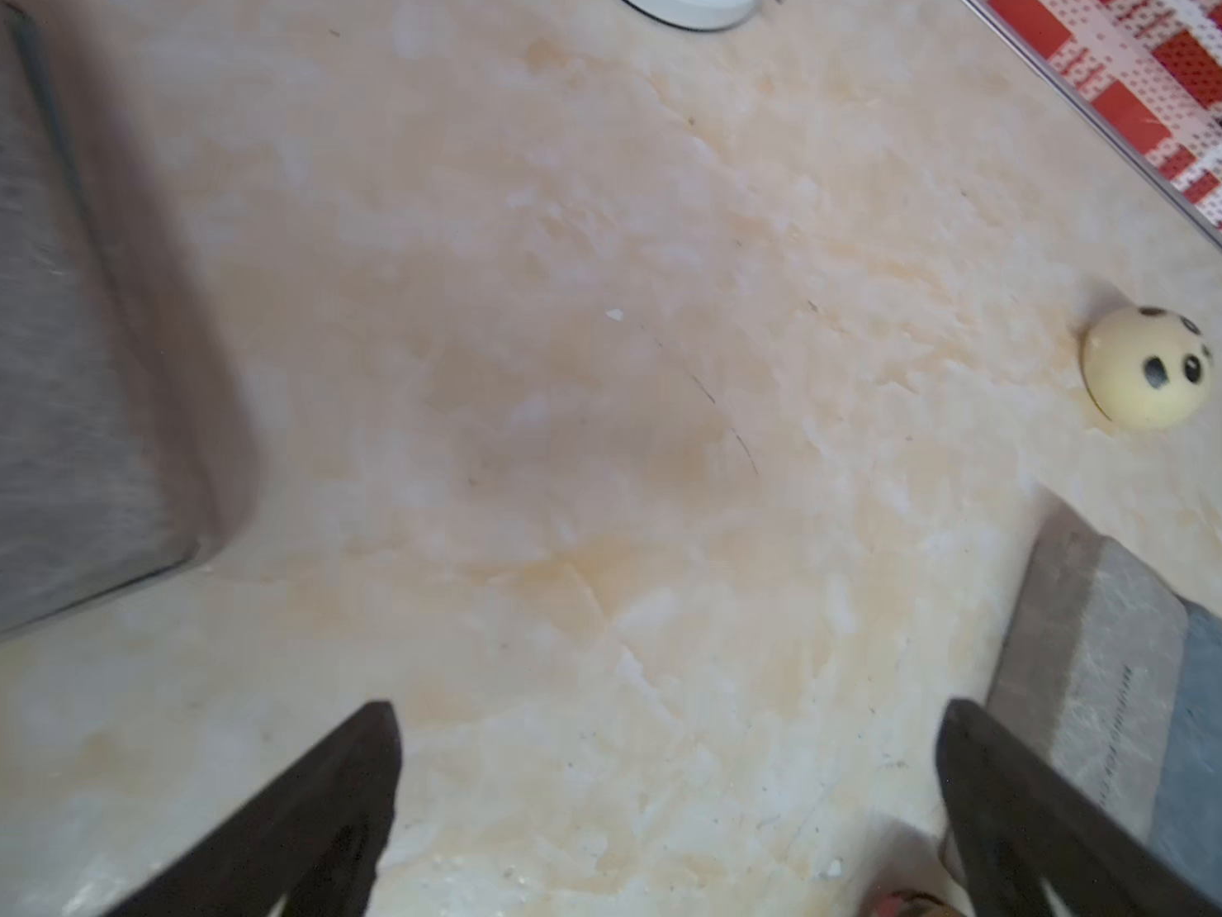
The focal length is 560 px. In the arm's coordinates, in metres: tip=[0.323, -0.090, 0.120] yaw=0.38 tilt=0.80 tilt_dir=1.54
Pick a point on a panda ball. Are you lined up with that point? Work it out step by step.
Panda ball: pixel (1143, 353)
Going straight down, the gripper lands at: (544, 649)
Offset right in the image ≈ 0.311 m
Offset up in the image ≈ 0.131 m
Image right, in the arm's axes = (cos(yaw), sin(yaw)) = (cos(0.38), sin(0.38)) = (0.929, 0.371)
Image up, in the arm's axes = (-sin(yaw), cos(yaw)) = (-0.371, 0.929)
Move = offset right × image right + offset up × image up = 0.311 × (0.929, 0.371) + 0.131 × (-0.371, 0.929) = (0.240, 0.237) m
New position = tip + move = (0.323, -0.090) + (0.240, 0.237) = (0.563, 0.147) m
Length of the move = √(0.240² + 0.237²) = 0.337 m
Lined up (within 0.02 m)? 0.337 ≥ 0.02, so no
